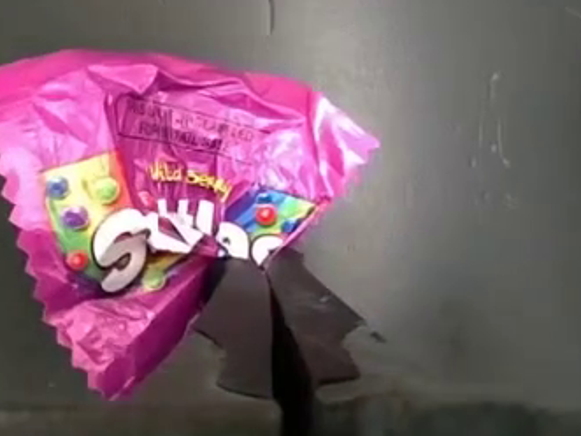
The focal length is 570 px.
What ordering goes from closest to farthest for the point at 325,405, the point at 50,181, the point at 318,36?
the point at 325,405, the point at 50,181, the point at 318,36

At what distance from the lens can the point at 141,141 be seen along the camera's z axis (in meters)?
0.096

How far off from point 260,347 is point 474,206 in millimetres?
64

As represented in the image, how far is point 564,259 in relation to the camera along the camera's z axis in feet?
0.409

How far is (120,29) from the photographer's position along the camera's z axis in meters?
0.108

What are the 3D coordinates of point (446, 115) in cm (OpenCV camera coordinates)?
(3.0, -2.1, 11.9)

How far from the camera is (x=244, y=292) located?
0.293ft

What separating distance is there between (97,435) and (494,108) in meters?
0.106

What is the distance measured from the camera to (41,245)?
0.091 m

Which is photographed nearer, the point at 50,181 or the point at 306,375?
the point at 306,375

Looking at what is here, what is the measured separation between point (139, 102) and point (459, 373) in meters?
0.082

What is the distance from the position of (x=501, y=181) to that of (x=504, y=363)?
0.118ft

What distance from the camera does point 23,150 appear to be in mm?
90

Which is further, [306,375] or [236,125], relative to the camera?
[236,125]

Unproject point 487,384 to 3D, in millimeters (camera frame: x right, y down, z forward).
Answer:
(38, 33, 123)

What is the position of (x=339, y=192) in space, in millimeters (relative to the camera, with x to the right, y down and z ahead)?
(8, -5, 107)

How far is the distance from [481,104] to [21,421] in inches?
4.25

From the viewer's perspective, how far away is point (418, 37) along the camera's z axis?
0.118 meters

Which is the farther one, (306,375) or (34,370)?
(34,370)

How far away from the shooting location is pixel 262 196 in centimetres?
10.3

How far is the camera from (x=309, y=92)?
0.346ft

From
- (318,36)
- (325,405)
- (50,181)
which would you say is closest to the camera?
(325,405)

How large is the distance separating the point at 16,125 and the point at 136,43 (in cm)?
3.1
